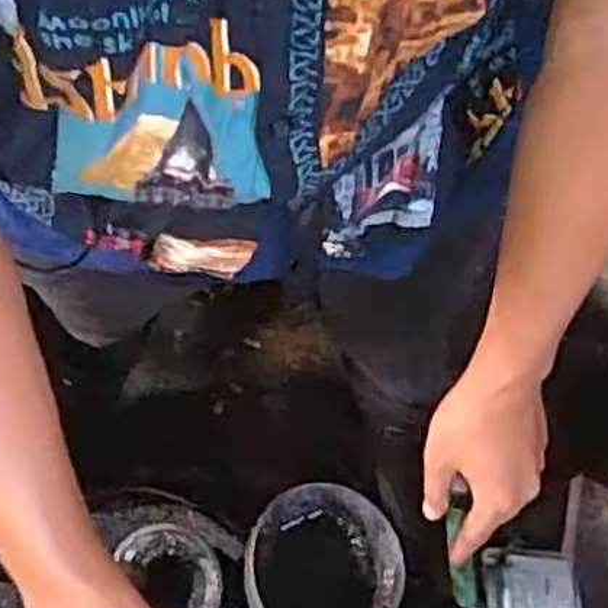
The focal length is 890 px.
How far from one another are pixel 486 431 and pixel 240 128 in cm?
28.0

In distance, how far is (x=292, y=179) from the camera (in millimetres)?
416

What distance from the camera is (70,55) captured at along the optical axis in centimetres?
31.4

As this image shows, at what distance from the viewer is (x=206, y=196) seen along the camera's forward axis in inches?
16.43

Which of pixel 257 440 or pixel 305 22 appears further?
pixel 257 440

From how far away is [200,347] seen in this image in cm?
142.5

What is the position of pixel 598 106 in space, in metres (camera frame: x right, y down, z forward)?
(0.136, -0.092, 0.425)

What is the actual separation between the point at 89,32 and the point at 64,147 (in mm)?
72

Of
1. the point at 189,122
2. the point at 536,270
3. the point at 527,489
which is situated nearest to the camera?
the point at 189,122

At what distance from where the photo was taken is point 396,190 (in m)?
0.542

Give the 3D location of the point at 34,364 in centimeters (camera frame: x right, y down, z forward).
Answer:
(-12.2, 2.8, 39.8)

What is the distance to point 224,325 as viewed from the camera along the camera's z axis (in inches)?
56.54

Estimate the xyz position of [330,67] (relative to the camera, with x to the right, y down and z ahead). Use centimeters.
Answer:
(1.0, -9.3, 35.4)

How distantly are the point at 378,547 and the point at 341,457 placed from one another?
69.5cm

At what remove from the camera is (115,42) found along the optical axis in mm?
306

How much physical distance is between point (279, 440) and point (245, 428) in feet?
0.183

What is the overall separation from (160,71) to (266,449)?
3.582ft

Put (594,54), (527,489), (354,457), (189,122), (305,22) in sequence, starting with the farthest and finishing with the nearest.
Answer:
(354,457), (527,489), (594,54), (189,122), (305,22)

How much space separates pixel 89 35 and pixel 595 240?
0.931ft

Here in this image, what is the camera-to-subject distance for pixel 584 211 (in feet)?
1.506

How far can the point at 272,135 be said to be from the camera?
0.384 meters

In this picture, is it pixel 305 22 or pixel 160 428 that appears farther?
pixel 160 428

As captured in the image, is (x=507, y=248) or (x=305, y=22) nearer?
(x=305, y=22)
